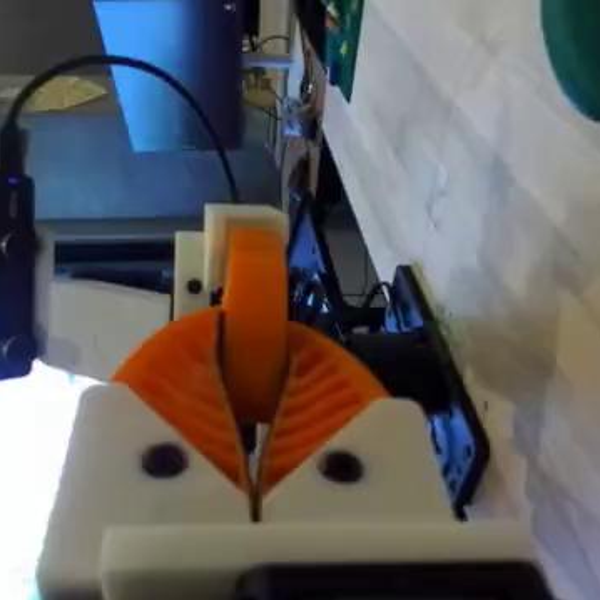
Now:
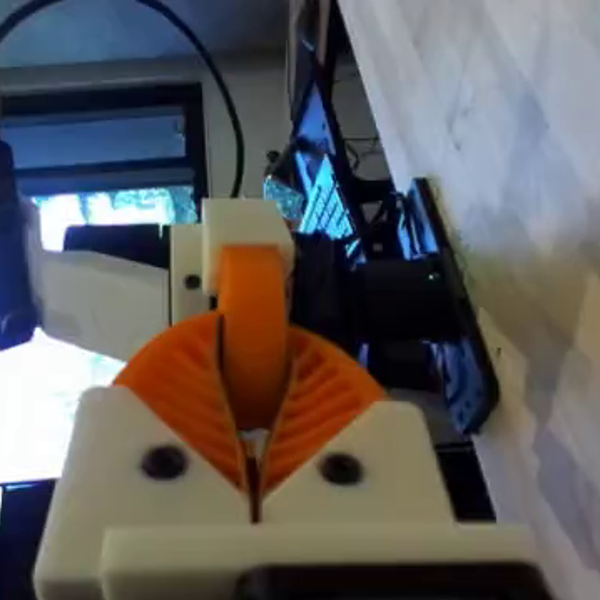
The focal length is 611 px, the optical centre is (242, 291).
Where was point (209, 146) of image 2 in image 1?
hidden
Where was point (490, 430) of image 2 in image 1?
[483, 494]
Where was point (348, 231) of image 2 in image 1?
hidden
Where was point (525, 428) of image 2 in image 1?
[516, 476]
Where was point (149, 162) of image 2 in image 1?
hidden
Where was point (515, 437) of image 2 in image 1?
[507, 489]
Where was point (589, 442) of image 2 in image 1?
[579, 461]
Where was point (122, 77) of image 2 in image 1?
[123, 233]
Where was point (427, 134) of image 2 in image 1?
[408, 225]
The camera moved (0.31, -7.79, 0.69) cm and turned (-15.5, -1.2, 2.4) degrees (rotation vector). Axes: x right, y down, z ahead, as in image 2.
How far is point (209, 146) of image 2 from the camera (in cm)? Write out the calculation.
Match in image 1: hidden, so can't triangulate
Estimated depth ≈ 322.5 cm
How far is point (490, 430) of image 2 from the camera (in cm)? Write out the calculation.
Match in image 1: (483, 494)
Lens distortion: small
Corrected for the turn = (483, 494) rotated by (15.5, 1.2, -2.4) degrees = (491, 313)
Shift in y = 313 - 430 = -117 px
Pixels from centre = 313 - 291 = 22 px
Depth = (focal length * move down - pixels from centre * move ahead) / shift = (611 * (-7.79) - 22 * 0.69) / (-117) = (-4759.69 - 15.18) / (-117) = -4774.87 / (-117) = 40.8 cm
